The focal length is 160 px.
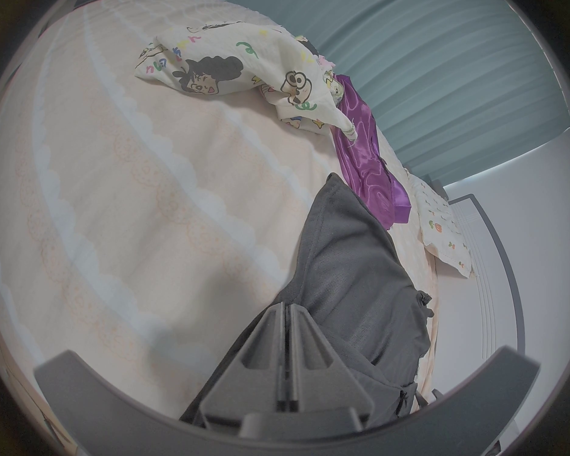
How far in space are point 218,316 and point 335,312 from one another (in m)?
0.101

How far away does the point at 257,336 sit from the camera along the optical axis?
6.5cm

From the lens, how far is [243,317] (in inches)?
3.50

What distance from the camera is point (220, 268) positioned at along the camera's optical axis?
0.295ft

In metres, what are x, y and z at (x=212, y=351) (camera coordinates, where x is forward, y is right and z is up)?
(0.071, -0.042, -0.071)

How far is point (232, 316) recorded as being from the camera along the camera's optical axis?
8.5 cm

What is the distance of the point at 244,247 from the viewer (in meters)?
0.103

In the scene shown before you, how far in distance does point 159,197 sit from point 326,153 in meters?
0.210

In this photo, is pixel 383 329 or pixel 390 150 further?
pixel 390 150

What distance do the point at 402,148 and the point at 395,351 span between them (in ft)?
5.126

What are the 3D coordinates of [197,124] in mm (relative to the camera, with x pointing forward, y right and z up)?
(103, -71, 83)

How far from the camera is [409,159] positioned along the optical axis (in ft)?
3.725

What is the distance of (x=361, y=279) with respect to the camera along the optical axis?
16.4cm

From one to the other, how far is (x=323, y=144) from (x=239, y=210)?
17.9cm

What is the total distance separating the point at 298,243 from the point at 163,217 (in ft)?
0.325

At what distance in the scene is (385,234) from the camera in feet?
0.697

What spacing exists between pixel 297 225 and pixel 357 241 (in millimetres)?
88

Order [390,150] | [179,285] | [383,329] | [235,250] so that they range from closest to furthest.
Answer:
[179,285] → [235,250] → [383,329] → [390,150]

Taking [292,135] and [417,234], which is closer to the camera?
[292,135]

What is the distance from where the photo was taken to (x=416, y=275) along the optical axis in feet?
1.202

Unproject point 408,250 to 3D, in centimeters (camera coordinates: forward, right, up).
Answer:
(36.2, 34.2, -6.3)

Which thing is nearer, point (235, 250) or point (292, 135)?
point (235, 250)

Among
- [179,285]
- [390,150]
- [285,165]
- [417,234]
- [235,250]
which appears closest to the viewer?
[179,285]
